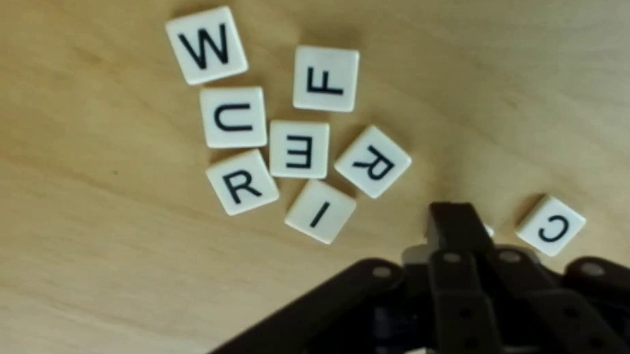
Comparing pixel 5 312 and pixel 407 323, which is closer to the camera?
pixel 407 323

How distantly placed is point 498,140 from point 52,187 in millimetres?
147

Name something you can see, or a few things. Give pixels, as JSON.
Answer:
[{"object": "white tile", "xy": [489, 231]}]

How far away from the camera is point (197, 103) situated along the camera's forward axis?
159mm

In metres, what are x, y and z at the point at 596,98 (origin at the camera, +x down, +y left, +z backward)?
(-0.026, -0.092, -0.156)

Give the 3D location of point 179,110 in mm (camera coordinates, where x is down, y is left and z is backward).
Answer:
(-21, 41, -160)

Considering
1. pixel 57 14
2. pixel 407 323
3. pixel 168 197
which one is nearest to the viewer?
pixel 407 323

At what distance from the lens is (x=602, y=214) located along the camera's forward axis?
174mm

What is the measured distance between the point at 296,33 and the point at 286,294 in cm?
9.5

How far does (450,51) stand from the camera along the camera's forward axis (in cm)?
15.1

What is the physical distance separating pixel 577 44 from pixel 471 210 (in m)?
0.061

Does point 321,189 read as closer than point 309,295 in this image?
No

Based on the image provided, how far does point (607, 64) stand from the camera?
0.152 metres

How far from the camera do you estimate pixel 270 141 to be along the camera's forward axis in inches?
6.27

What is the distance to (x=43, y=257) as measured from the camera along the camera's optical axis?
7.22 inches

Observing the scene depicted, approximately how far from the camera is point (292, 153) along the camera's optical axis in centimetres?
16.0

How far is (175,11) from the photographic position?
14.8 centimetres

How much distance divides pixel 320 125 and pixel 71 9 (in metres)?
0.077
